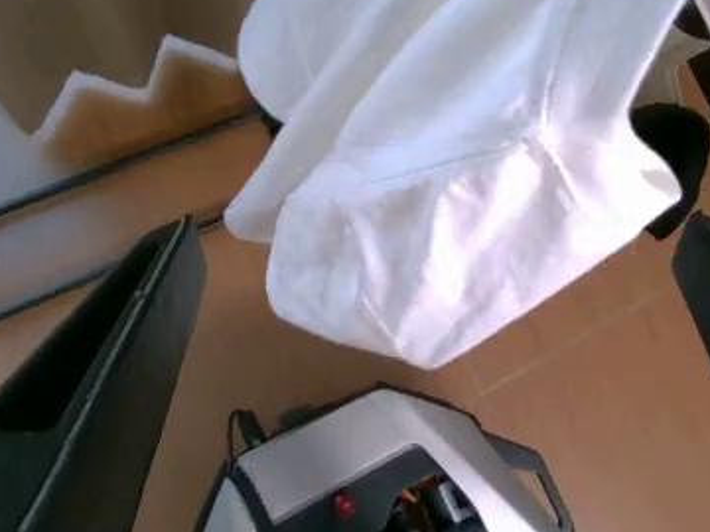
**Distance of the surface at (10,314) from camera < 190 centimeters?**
yes

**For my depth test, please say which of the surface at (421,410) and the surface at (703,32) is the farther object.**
surface at (703,32)

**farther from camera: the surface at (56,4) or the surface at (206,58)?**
surface at (206,58)

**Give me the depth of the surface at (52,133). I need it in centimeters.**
119.9

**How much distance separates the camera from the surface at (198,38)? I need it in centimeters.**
119.6

